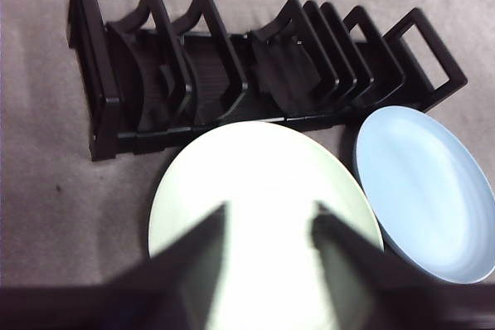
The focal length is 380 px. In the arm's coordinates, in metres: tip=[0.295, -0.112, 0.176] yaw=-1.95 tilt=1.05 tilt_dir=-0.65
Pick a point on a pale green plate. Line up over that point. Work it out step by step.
Pale green plate: at (256, 211)
Where the gripper would land: (167, 311)
Gap right in the picture ≈ 0.063 m
Gap up in the picture ≈ 0.083 m
Picture right, in the arm's axes = (cos(yaw), sin(yaw)) = (cos(-1.95), sin(-1.95)) = (-0.370, -0.929)
Picture up, in the arm's axes = (-sin(yaw), cos(yaw)) = (0.929, -0.370)
Move = gap right · picture right + gap up · picture up = 0.063 · (-0.370, -0.929) + 0.083 · (0.929, -0.370) = (0.054, -0.089) m
Target = tip + move = (0.295, -0.112) + (0.054, -0.089) = (0.349, -0.201) m
Distance to move = √(0.054² + (-0.089)²) = 0.104 m
Lined up before moving (within 0.02 m)? 0.104 ≥ 0.02, so no
